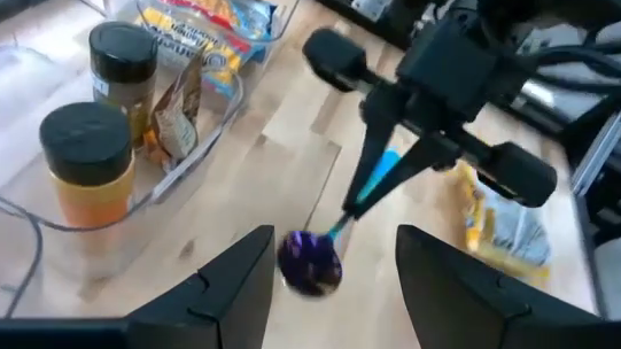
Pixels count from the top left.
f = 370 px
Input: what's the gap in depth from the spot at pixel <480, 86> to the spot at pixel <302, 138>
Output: 23 centimeters
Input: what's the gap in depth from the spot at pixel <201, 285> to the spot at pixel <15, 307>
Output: 17 centimeters
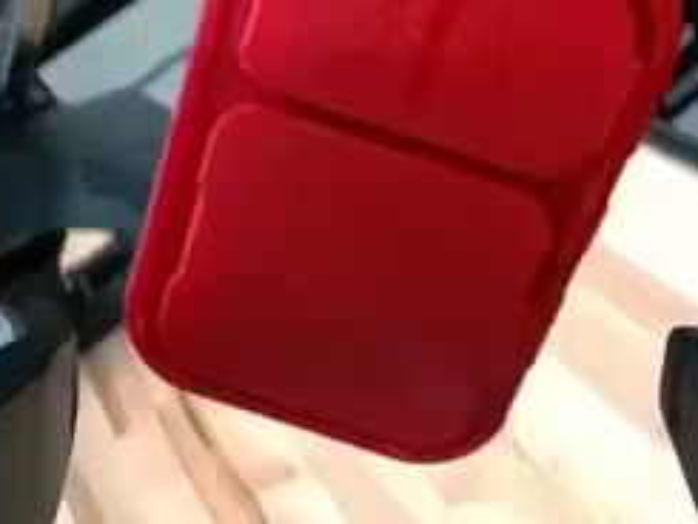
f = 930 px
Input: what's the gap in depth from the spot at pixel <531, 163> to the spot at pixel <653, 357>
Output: 37 centimeters
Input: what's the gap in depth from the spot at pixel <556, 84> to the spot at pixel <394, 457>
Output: 2 centimeters
